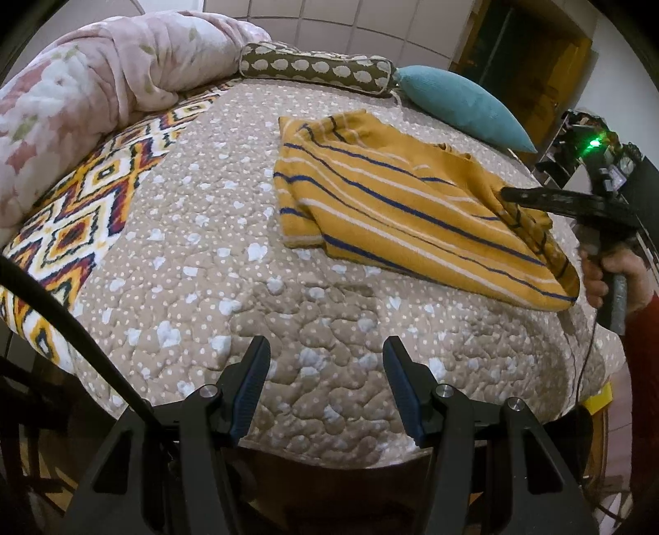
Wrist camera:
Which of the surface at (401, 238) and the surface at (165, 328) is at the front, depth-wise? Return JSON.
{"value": "surface at (165, 328)"}

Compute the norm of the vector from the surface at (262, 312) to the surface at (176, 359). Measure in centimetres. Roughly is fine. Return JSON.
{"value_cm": 7}

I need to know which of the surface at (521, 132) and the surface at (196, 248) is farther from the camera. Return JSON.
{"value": "surface at (521, 132)"}

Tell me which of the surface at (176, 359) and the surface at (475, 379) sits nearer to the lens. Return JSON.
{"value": "surface at (176, 359)"}

